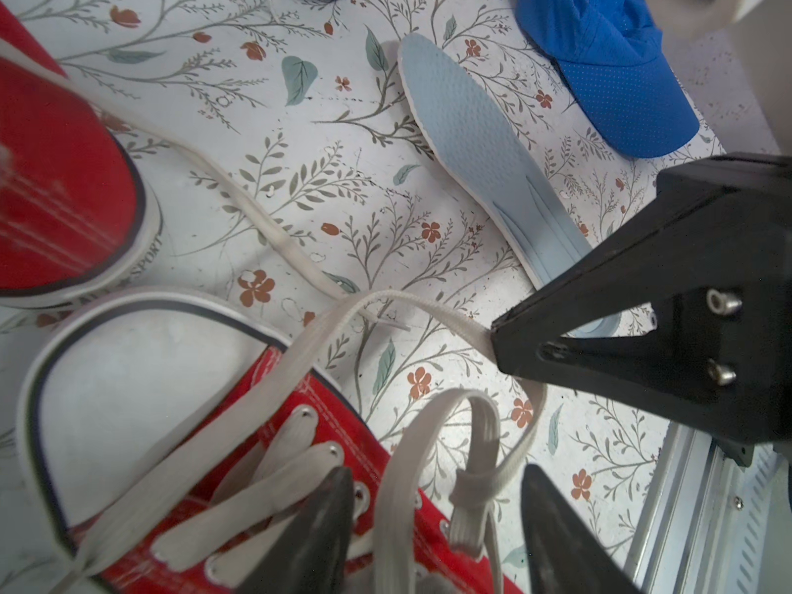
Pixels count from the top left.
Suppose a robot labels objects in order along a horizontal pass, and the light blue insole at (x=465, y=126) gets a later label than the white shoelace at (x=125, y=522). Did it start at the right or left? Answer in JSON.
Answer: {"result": "left"}
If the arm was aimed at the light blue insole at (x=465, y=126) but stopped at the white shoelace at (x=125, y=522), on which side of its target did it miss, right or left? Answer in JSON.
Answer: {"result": "left"}
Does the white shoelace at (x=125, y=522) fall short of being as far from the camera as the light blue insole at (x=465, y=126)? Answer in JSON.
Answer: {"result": "yes"}
